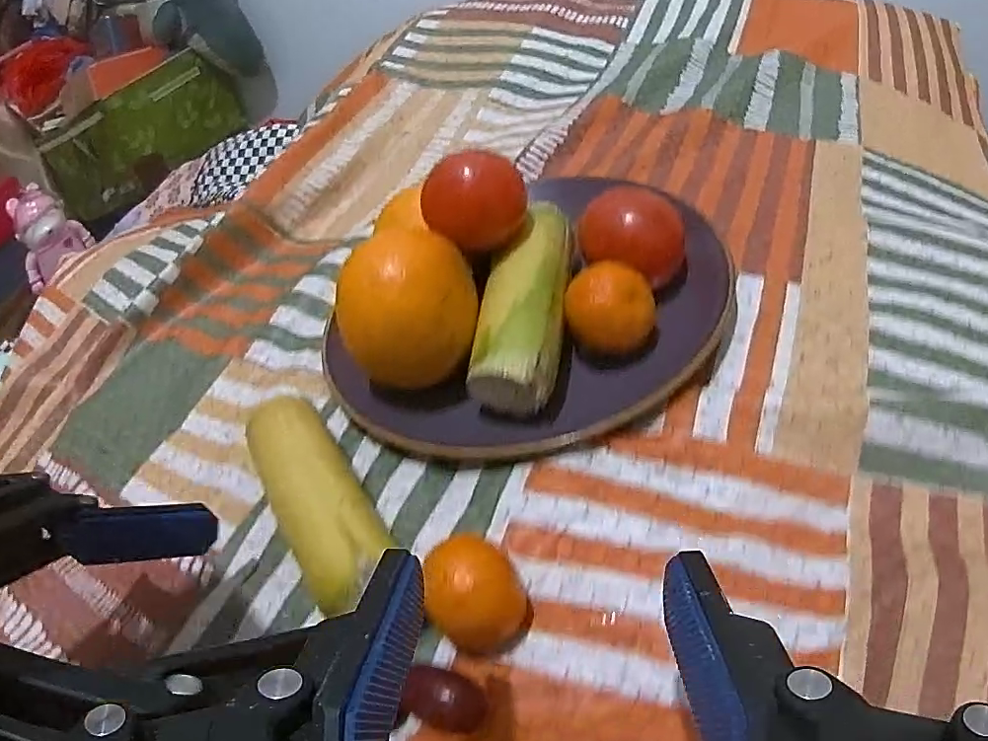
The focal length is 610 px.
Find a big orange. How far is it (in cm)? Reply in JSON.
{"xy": [406, 311], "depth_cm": 22.4}
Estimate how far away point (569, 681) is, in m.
0.168
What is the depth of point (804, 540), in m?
0.191
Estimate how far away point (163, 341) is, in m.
0.324
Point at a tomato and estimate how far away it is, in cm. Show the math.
Location: (636, 227)
Endpoints: (583, 212), (684, 251)
Size in the image = √((684 - 583)² + (251 - 212)²) = 108 px
Physical size ≈ 4.8 cm
Depth = focal length · physical size / size in the image = 610 · 4.8 / 108 = 27.1 cm
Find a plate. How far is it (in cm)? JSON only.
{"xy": [438, 422], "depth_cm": 24.1}
